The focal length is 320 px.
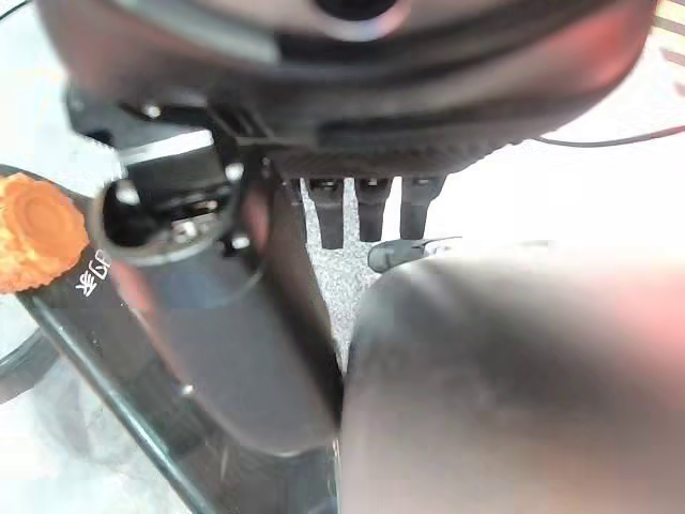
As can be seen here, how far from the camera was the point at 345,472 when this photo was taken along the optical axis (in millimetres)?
70

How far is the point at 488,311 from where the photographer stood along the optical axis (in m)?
0.089

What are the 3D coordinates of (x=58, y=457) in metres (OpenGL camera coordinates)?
(-0.489, -0.330, -0.562)

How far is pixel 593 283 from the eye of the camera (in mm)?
135

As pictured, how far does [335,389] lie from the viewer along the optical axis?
0.072 m

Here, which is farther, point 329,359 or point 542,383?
point 542,383

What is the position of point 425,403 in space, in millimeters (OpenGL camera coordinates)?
(18, -29, -70)

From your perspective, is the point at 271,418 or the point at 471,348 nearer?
the point at 271,418

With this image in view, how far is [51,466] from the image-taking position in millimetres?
562

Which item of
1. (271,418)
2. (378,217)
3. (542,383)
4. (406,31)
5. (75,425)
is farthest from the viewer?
(75,425)

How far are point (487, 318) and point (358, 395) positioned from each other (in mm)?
69

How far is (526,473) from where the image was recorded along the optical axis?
7.3cm

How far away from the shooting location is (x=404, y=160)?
63 mm

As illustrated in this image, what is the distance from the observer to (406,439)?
6.5 centimetres

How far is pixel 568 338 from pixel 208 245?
122mm

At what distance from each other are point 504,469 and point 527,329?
5.2cm

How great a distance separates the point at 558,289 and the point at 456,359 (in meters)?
0.038

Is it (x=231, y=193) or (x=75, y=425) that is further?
(x=75, y=425)

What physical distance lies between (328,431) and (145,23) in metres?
0.078

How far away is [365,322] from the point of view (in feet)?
0.332

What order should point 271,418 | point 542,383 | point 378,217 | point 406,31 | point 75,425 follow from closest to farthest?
point 406,31 < point 271,418 < point 542,383 < point 378,217 < point 75,425

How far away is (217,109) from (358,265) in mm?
611

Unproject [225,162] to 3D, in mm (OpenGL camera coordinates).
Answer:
(-17, 16, -48)
